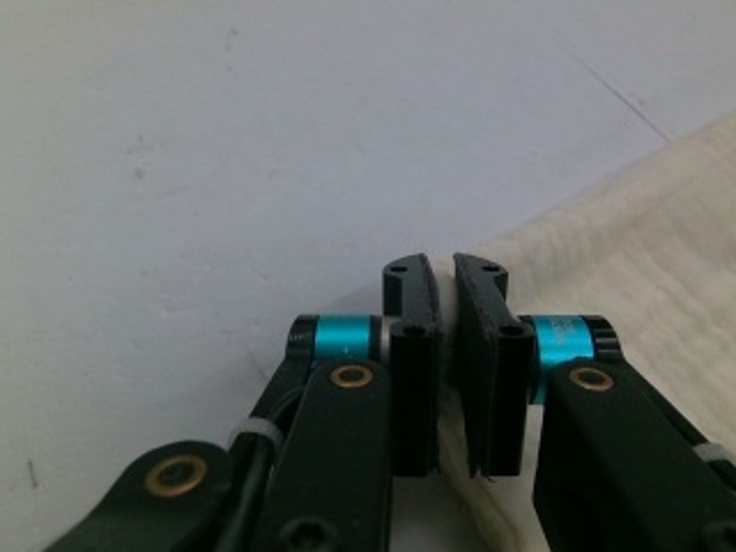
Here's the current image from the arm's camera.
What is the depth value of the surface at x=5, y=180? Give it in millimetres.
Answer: Approx. 122 mm.
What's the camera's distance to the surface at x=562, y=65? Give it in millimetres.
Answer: Approx. 169 mm.
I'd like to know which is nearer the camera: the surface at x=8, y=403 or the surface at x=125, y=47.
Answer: The surface at x=8, y=403.
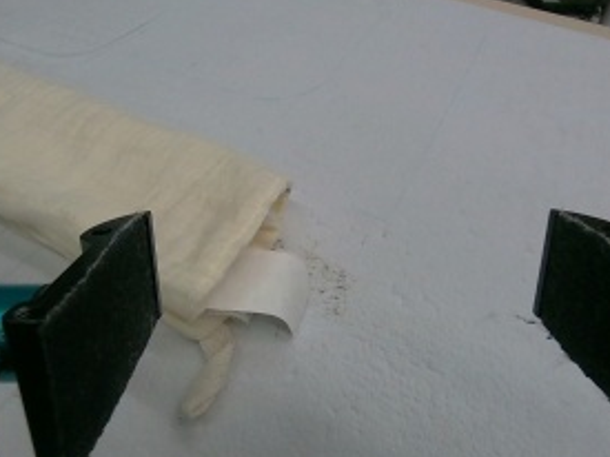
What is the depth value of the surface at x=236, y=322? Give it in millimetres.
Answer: Approx. 173 mm.
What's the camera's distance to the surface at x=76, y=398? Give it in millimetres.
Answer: Approx. 68 mm.
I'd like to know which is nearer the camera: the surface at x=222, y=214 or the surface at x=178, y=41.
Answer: The surface at x=222, y=214.
